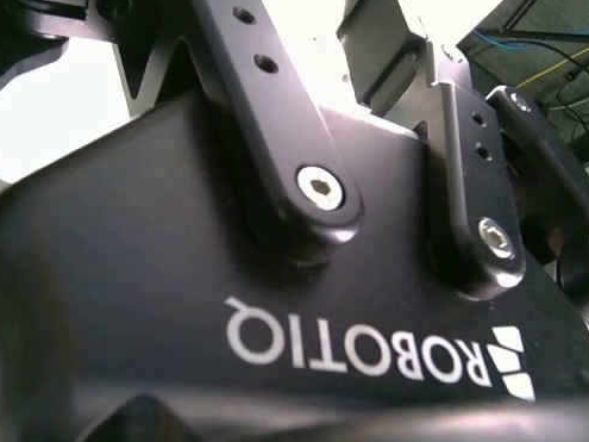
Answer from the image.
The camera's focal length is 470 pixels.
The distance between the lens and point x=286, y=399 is 60 millimetres.
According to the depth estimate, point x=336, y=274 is 76 millimetres from the camera.
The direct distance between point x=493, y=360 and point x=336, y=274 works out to 33 millimetres.
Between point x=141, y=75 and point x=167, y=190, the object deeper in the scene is point x=141, y=75.
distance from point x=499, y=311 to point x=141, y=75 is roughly 104 millimetres
